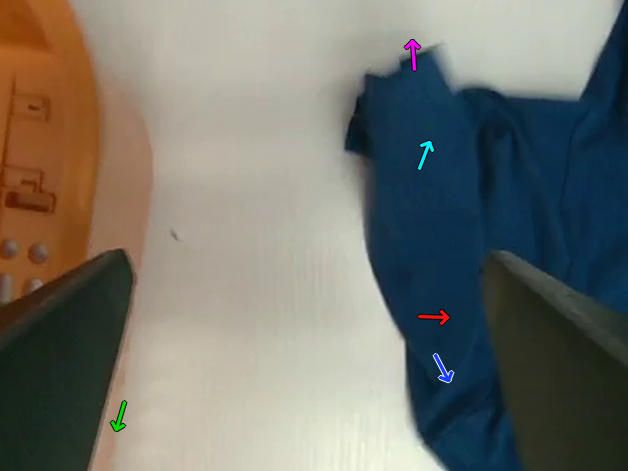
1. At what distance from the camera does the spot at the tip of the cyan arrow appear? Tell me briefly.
33.9 cm, roughly.
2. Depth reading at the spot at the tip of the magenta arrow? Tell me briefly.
That's 34.5 cm.
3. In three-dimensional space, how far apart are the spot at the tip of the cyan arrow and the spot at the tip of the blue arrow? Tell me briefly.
I'd say 12.8 cm.
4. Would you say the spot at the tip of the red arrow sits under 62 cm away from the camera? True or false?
True
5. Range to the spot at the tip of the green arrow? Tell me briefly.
Looks like 35.6 cm.
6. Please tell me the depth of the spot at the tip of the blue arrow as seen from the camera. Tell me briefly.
Around 34.6 cm.
